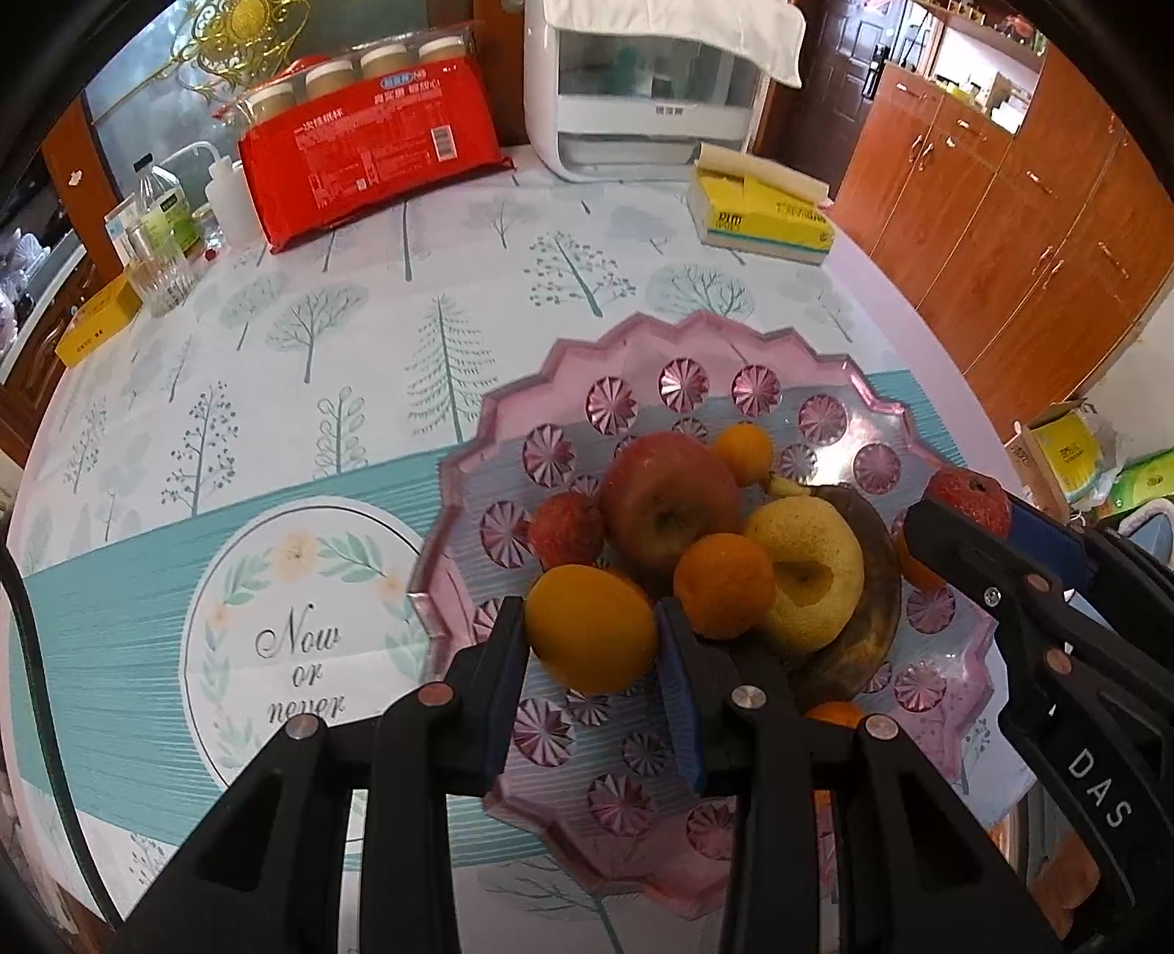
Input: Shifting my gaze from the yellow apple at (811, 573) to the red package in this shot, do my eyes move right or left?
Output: left
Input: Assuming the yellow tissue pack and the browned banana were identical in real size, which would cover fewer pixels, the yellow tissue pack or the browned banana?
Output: the yellow tissue pack
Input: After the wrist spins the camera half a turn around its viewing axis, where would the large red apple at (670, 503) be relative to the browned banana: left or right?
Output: right
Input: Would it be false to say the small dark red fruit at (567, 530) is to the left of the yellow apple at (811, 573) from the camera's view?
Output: no
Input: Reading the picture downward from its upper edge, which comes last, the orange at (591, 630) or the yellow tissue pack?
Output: the orange
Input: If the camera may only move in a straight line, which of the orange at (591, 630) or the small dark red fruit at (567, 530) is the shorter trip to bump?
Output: the orange
